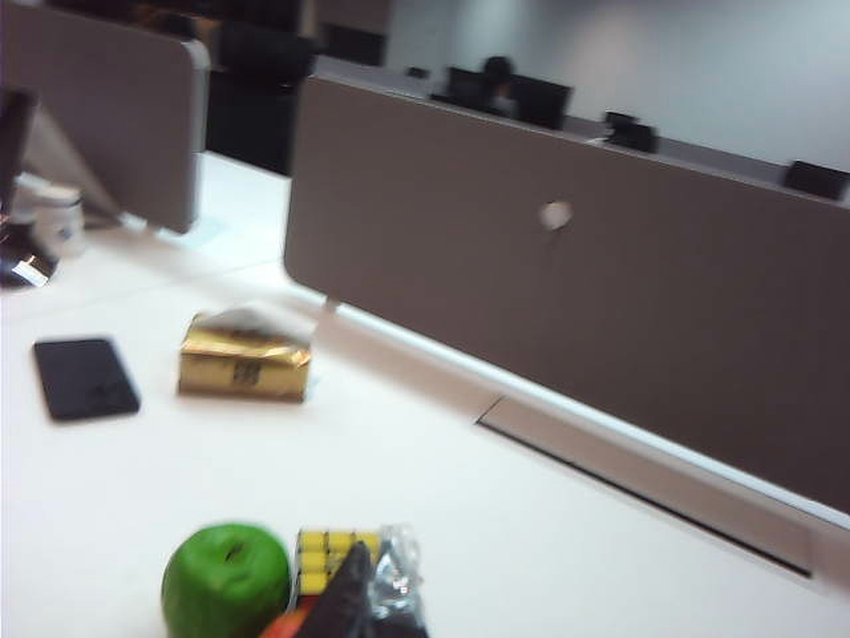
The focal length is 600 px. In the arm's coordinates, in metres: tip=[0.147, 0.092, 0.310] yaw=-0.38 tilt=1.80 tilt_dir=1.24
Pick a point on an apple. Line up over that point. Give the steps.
Apple: pixel (226, 578)
Where the gripper would land: below the image
Offset right in the image ≈ -0.072 m
Offset up in the image ≈ 0.212 m
Image right, in the arm's axes = (cos(yaw), sin(yaw)) = (cos(-0.38), sin(-0.38)) = (0.929, -0.371)
Image up, in the arm's axes = (-sin(yaw), cos(yaw)) = (0.371, 0.929)
Move = offset right × image right + offset up × image up = -0.072 × (0.929, -0.371) + 0.212 × (0.371, 0.929) = (0.012, 0.224) m
New position = tip + move = (0.147, 0.092) + (0.012, 0.224) = (0.159, 0.316) m
Length of the move = √(0.012² + 0.224²) = 0.224 m
Lined up already (within 0.02 m)? 0.224 ≥ 0.02, so no
